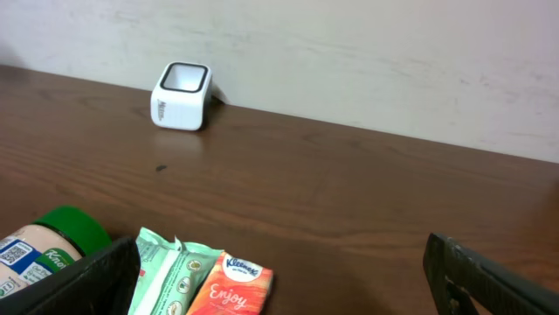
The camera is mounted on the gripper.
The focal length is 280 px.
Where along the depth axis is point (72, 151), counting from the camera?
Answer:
Approximately 0.400 metres.
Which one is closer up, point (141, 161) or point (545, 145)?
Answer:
Point (141, 161).
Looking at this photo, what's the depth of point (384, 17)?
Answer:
Approximately 0.489 metres.
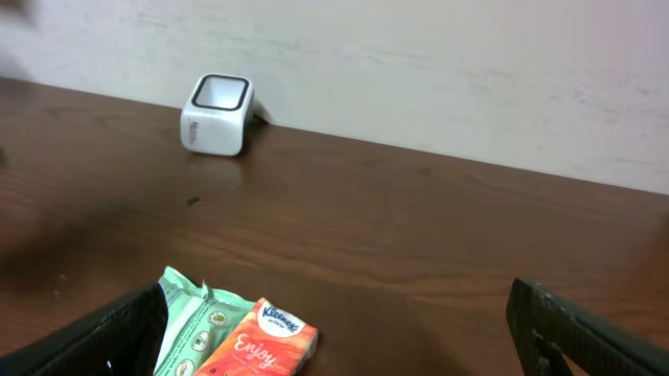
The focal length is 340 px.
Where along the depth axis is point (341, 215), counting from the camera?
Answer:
Approximately 0.408 metres.
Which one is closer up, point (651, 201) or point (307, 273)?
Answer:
Point (307, 273).
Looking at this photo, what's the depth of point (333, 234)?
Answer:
Approximately 0.375 metres.
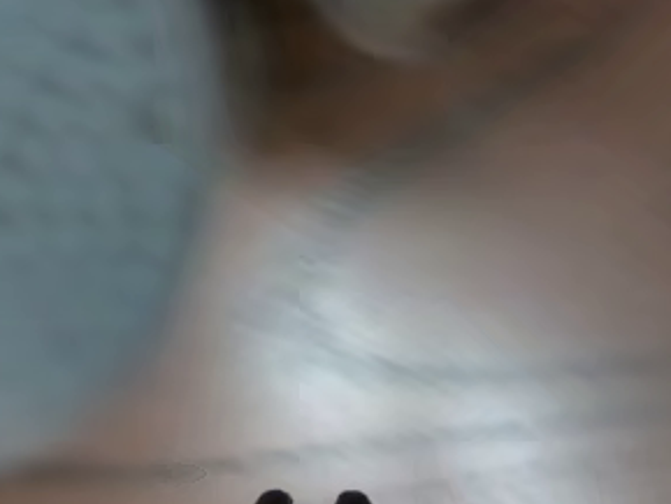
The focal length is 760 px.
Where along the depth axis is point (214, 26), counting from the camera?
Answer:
Approximately 0.146 metres.
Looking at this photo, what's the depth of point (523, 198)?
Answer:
Approximately 0.156 metres.
